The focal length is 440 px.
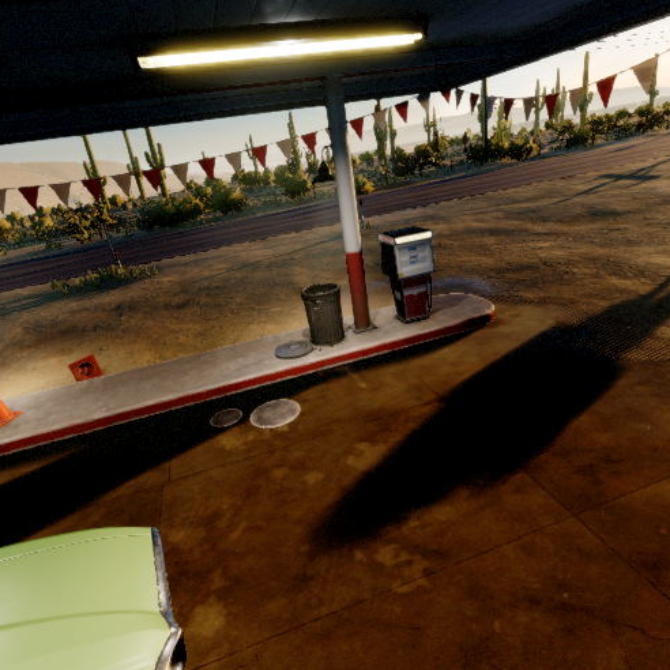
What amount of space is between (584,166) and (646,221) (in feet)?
40.9

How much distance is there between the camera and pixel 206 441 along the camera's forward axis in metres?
5.44

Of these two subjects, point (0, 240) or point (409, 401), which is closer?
point (409, 401)

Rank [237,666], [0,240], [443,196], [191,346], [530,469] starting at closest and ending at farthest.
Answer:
[237,666], [530,469], [191,346], [443,196], [0,240]

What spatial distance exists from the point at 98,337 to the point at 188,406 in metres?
4.55

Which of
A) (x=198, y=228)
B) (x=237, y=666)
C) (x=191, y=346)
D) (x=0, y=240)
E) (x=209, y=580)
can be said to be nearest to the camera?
(x=237, y=666)

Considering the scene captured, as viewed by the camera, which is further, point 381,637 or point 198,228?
point 198,228

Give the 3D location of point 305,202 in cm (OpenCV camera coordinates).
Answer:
(-190, -866, 2810)

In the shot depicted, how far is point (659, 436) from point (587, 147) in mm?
36418

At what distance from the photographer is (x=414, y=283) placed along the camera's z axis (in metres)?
7.32

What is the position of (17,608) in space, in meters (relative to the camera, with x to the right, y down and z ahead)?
(-1.78, 1.53, 2.47)

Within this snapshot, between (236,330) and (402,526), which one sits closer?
(402,526)

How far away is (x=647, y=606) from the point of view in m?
2.95

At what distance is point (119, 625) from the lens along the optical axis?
234cm

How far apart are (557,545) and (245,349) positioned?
5.38 meters

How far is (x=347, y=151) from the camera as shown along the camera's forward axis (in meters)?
6.47

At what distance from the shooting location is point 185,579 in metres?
3.64

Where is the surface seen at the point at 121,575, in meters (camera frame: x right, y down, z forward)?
(-1.30, 1.46, 2.68)

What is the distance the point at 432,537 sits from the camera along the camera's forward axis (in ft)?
12.1

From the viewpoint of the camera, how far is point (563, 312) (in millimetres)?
7581

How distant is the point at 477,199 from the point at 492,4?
1471 cm

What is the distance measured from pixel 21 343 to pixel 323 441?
8451 mm

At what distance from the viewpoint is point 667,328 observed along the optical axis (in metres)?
6.52
